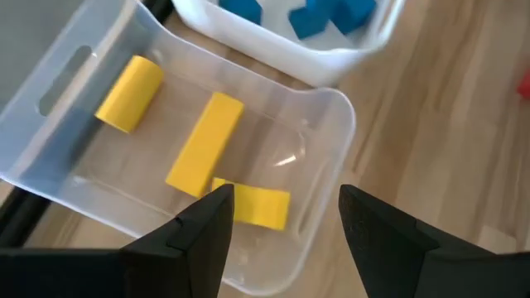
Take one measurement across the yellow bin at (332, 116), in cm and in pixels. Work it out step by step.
Physical size ≈ 23.3 cm
Edge pixels: (31, 75), (325, 207)
Apparent size = √((325 - 31)² + (207 - 75)²) = 322 px
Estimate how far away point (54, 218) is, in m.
0.220
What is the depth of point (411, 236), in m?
0.066
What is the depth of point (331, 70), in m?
0.225
